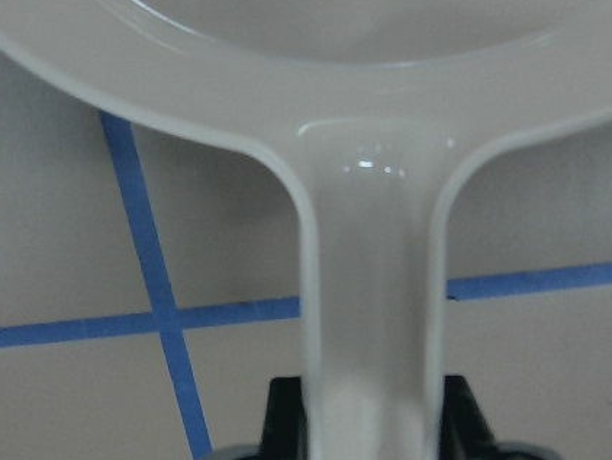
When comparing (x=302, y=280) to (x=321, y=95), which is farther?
(x=321, y=95)

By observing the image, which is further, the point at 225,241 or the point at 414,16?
the point at 225,241

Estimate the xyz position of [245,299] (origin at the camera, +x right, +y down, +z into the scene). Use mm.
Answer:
(-24, 28, 268)

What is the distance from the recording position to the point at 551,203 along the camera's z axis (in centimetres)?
25.1

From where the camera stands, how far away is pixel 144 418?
0.962 feet

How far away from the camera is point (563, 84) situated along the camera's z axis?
6.10 inches

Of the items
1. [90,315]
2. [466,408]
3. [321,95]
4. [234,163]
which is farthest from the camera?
[90,315]

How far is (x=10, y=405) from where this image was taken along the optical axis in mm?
291

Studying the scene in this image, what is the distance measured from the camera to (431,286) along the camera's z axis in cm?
14.4

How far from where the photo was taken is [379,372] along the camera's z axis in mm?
148

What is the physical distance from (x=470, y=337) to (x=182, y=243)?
122mm

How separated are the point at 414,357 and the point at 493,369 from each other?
151mm

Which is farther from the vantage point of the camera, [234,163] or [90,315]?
[90,315]

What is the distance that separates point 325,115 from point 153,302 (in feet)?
0.47

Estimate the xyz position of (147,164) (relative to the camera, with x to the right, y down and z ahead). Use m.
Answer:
(-0.057, -0.023, 0.246)

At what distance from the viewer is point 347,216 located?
0.15 metres

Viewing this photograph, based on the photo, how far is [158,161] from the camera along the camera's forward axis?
9.69 inches

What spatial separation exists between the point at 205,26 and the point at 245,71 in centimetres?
2.1

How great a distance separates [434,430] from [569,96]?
0.257 feet

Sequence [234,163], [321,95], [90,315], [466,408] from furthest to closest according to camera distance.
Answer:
[90,315]
[234,163]
[321,95]
[466,408]

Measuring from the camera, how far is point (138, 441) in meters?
0.30

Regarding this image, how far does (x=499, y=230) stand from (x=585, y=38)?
99mm

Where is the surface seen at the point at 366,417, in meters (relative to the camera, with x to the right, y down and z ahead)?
(0.013, 0.041, 0.148)
